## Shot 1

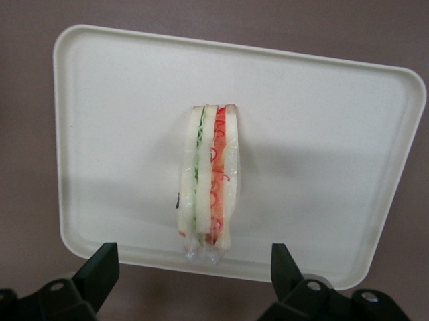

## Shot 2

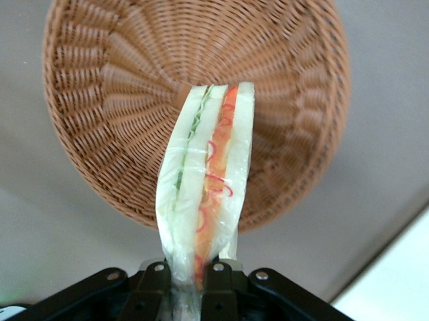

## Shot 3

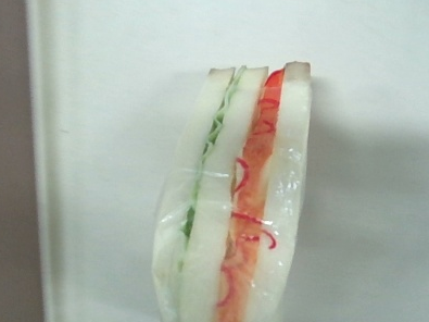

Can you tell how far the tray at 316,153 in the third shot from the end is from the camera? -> 28.4 cm
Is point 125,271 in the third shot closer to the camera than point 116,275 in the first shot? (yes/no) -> No
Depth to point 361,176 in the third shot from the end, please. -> 28.8 cm
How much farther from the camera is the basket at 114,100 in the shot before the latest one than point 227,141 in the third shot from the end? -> 7.8 cm
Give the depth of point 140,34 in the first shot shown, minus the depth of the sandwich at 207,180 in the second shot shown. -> 12.0 cm
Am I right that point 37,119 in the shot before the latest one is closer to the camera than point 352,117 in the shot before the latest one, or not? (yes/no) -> No
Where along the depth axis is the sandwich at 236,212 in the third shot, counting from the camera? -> 13.5 cm
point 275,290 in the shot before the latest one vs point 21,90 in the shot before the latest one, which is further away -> Point 21,90 in the shot before the latest one
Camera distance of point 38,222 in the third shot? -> 26.5 cm
